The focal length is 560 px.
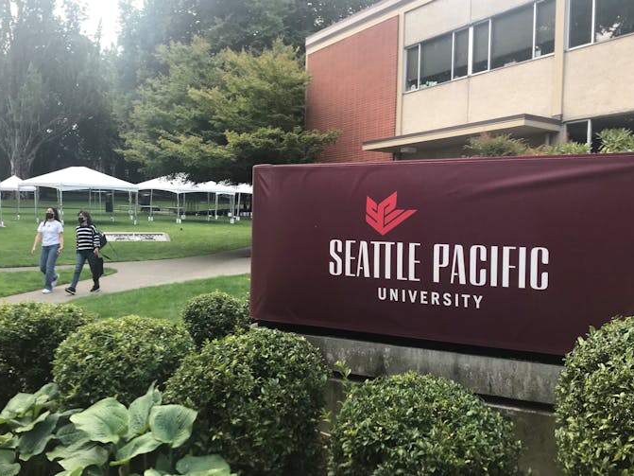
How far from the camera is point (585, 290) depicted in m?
3.36

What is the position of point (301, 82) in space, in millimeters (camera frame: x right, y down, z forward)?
(-492, -5027, 18248)

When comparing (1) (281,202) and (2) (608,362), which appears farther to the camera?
(1) (281,202)

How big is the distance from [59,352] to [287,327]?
1618 mm

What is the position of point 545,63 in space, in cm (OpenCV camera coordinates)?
(513, -390, 1264)

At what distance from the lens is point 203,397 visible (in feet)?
9.63

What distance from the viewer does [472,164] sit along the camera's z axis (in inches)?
143

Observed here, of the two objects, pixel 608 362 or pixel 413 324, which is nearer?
pixel 608 362

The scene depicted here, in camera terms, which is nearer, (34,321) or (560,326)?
(560,326)

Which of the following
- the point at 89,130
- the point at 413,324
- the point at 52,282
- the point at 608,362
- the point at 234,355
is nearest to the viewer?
the point at 608,362

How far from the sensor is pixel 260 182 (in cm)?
442

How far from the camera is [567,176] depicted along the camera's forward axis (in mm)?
3366

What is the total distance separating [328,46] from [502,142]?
9719mm

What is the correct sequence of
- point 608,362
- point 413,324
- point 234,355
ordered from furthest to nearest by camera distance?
1. point 413,324
2. point 234,355
3. point 608,362

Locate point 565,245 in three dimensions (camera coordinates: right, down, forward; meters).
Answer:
(1.49, 0.05, 3.38)

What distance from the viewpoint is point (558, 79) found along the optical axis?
12296 millimetres

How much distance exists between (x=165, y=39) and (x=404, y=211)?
3328cm

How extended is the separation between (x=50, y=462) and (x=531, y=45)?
13.2 meters

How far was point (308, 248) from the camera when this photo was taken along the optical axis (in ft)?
13.8

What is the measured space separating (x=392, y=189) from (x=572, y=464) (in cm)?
204

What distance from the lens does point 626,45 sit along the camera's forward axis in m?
11.1

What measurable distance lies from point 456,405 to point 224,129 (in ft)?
50.8

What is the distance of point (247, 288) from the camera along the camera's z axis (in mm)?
10377
